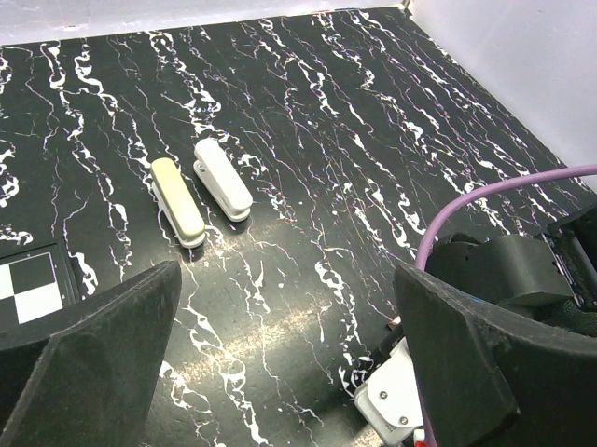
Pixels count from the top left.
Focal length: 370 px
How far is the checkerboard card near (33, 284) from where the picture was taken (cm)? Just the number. 35.1
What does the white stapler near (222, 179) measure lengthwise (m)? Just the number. 0.110
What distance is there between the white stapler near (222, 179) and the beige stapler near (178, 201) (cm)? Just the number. 6.1
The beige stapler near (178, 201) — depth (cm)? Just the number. 40.9
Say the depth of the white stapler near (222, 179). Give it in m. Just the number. 0.440
